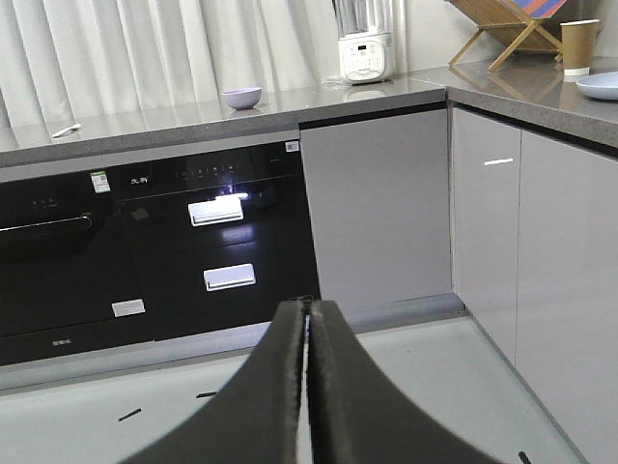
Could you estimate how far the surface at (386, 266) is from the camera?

1.65 meters.

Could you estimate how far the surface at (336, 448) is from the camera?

0.06 meters.

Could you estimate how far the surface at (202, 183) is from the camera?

1.49 meters.

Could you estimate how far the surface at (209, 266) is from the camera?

1.60 meters.

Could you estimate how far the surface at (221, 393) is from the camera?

0.08 meters.

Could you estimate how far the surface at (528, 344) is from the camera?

1.19 meters.

